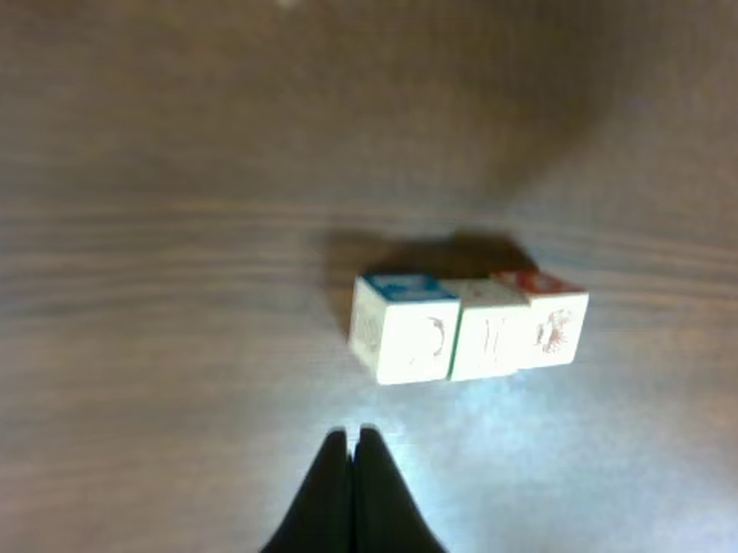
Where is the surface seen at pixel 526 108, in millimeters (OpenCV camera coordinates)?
(63, -67, 201)

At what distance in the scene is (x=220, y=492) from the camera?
20.2 cm

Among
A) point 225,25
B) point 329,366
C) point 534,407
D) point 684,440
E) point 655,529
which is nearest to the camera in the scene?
point 225,25

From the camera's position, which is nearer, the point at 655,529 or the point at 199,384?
the point at 199,384

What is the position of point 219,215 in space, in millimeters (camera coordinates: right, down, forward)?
(-51, -21, 169)

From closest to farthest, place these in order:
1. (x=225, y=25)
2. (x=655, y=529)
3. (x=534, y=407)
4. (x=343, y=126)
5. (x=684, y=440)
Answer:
(x=225, y=25)
(x=343, y=126)
(x=534, y=407)
(x=684, y=440)
(x=655, y=529)

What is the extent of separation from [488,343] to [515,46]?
0.373ft

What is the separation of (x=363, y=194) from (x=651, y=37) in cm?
14.4

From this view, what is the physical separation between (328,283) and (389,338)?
0.113 feet

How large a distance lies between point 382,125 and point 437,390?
0.120 metres

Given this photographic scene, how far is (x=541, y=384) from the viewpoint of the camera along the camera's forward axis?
9.97 inches

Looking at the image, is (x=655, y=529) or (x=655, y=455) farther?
(x=655, y=529)

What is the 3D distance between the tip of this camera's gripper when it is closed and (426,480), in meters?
0.165

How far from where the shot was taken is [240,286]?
0.587 ft

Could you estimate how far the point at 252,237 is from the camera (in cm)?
17.5

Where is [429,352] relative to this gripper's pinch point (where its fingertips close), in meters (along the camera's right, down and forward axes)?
(0.025, -0.006, 0.086)

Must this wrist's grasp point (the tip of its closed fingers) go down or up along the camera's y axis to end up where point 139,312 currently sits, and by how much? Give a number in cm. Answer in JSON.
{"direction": "up", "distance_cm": 2.2}

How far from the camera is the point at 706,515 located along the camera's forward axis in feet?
1.181

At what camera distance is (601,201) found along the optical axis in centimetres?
23.1

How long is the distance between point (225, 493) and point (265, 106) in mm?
153

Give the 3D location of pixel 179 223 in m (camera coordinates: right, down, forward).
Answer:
(-0.063, -0.018, 0.165)

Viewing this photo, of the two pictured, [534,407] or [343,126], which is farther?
[534,407]

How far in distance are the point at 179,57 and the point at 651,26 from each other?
19.2 centimetres

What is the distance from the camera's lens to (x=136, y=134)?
0.152 m

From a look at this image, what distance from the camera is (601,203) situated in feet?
0.758

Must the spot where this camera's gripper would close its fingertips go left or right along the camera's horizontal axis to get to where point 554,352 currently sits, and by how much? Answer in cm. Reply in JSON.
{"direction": "right", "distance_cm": 7.9}

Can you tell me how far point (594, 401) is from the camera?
27.3 centimetres
